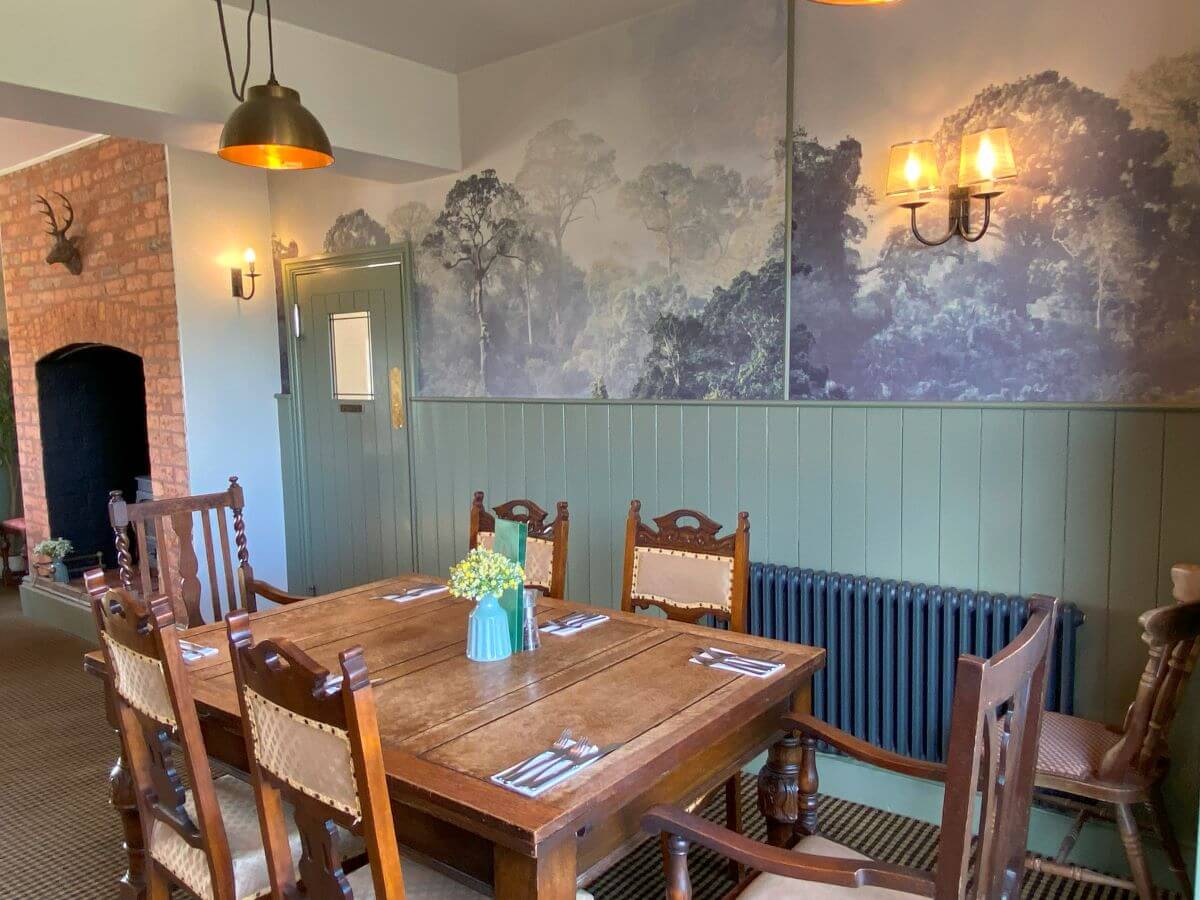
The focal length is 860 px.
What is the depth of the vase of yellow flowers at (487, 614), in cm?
206.4
